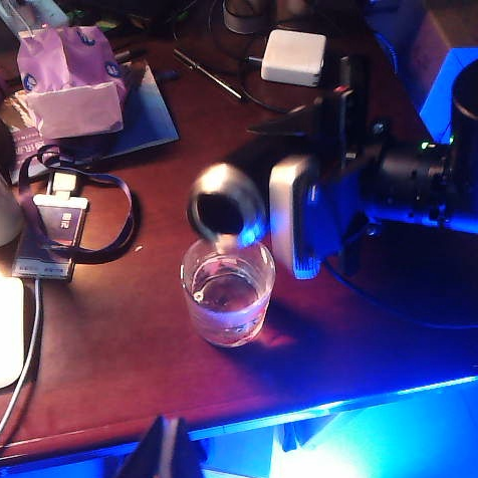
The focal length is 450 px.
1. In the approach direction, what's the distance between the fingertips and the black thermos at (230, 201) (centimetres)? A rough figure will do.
21
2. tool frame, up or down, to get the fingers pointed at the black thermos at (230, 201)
down
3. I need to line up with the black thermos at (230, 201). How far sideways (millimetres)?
right: 18
